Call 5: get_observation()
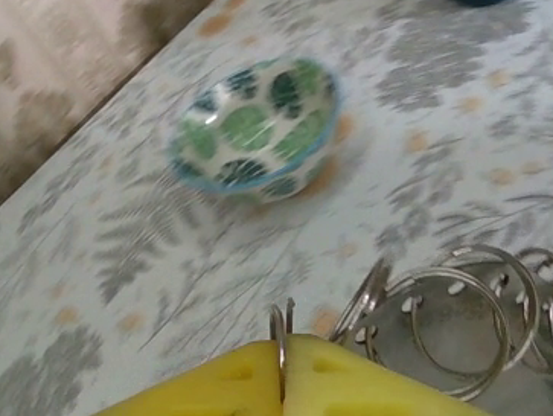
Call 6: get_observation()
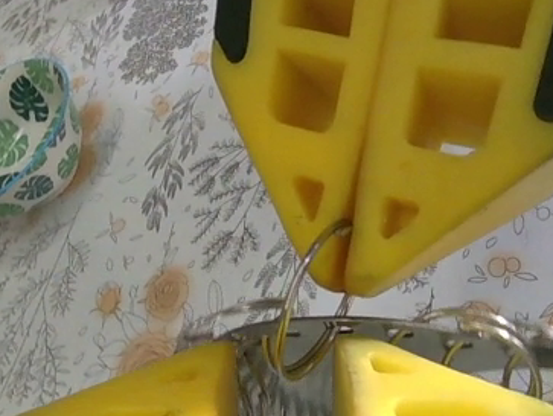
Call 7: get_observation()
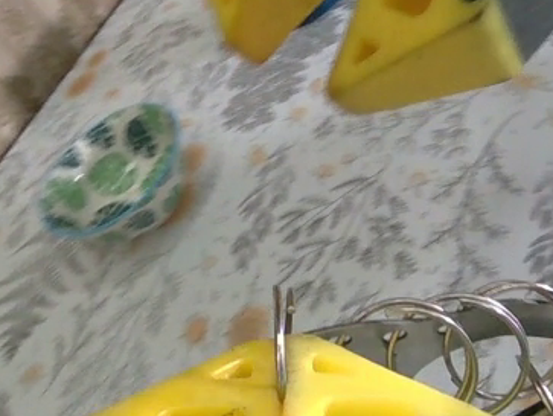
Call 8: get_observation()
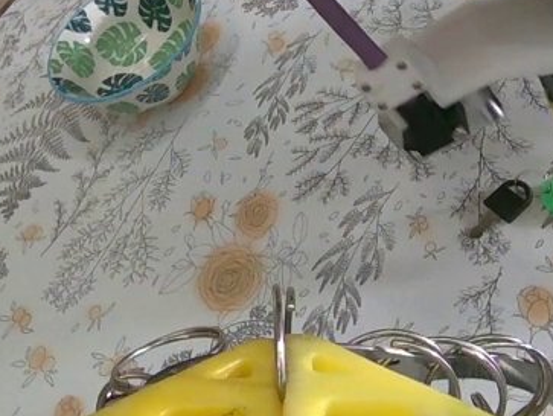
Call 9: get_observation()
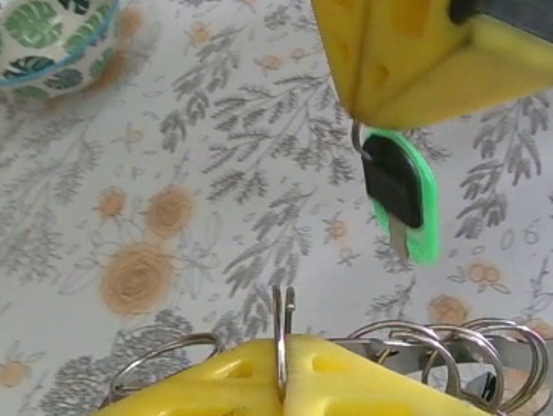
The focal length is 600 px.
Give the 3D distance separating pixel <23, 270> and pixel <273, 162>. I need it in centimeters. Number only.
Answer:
15.7
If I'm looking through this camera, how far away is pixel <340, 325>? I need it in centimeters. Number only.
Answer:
29.0
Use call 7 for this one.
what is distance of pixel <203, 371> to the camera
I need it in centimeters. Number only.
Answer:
8.2
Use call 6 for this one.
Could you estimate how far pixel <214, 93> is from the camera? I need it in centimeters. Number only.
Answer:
39.1
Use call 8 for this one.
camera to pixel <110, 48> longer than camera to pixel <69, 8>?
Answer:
nope
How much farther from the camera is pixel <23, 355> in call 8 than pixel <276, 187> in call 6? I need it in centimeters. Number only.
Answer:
28.4
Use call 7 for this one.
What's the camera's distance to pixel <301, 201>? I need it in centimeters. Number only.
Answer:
40.4
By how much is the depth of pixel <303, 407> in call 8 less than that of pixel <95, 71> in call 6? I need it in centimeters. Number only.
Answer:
39.0
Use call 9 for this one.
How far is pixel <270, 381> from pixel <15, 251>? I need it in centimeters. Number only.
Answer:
31.3
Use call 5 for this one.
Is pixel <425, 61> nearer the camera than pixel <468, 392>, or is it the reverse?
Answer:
pixel <468, 392>
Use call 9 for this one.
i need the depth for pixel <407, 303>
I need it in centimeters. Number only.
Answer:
28.8
